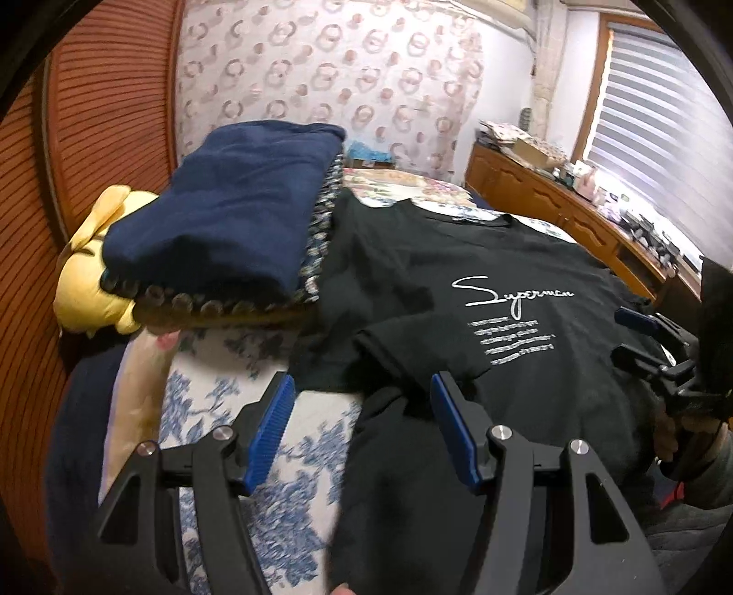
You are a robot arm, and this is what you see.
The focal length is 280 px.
### For this photo, is the spot at pixel column 581, row 191 or the spot at pixel column 238, row 303 closer to the camera?
the spot at pixel column 238, row 303

### For this photo, is the spot at pixel column 445, row 381 or the spot at pixel column 576, row 440 closer to the camera?
the spot at pixel column 576, row 440

### For this photo, is the spot at pixel column 544, row 141 or the spot at pixel column 448, row 219 closer to the camera?
the spot at pixel column 448, row 219

